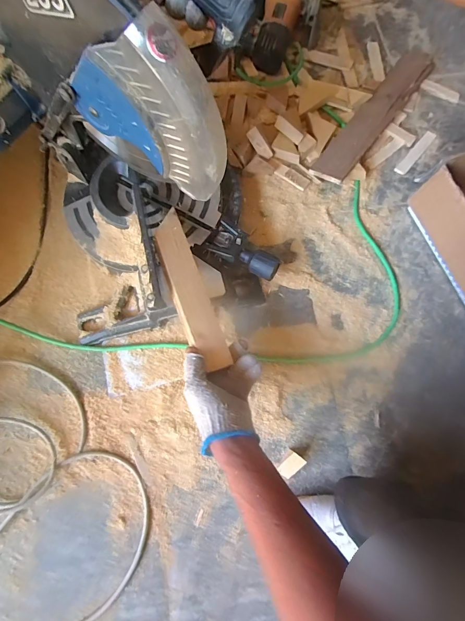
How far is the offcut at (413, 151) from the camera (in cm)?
68.4
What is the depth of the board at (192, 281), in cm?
50.4
